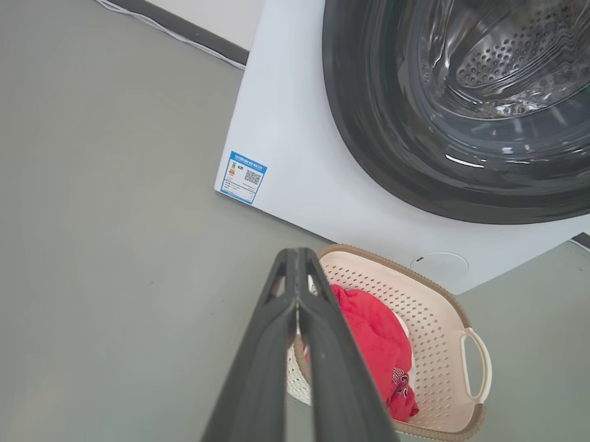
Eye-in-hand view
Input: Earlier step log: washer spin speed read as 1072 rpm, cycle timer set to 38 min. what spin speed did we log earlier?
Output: 1072 rpm
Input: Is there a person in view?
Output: No, nobody in view.
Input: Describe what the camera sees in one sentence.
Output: A dark gripper points at a beige plastic laundry basket with red fabric in it, on a grey floor beside a white front-loading washing machine.
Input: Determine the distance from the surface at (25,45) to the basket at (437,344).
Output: 106.7 centimetres
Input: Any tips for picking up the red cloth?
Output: Pinch a loose fold and lift slowly so it doesn't snag on the basket rim.
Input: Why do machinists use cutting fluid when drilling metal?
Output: It cools and lubricates the bit, so it cuts cleaner and lasts longer.
